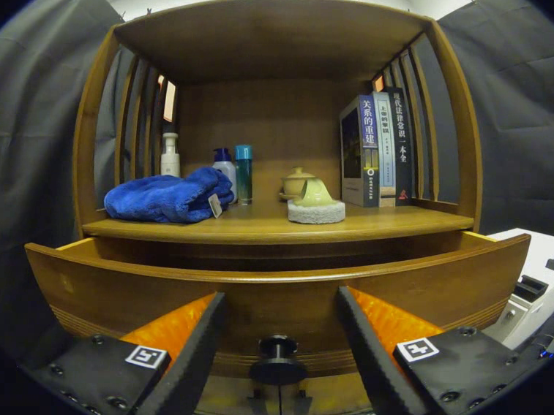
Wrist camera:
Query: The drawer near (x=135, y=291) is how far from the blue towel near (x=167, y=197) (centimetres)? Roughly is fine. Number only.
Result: 17
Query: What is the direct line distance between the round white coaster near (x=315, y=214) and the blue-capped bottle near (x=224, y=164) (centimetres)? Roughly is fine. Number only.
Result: 31
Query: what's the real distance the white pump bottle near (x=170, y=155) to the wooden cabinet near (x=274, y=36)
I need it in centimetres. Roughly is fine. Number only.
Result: 37
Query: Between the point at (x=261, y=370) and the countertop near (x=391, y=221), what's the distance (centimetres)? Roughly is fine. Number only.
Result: 26
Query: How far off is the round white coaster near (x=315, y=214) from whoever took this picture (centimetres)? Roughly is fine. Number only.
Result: 30
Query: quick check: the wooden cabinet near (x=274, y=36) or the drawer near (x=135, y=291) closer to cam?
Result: drawer
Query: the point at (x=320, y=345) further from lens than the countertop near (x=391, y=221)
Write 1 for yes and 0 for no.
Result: 0
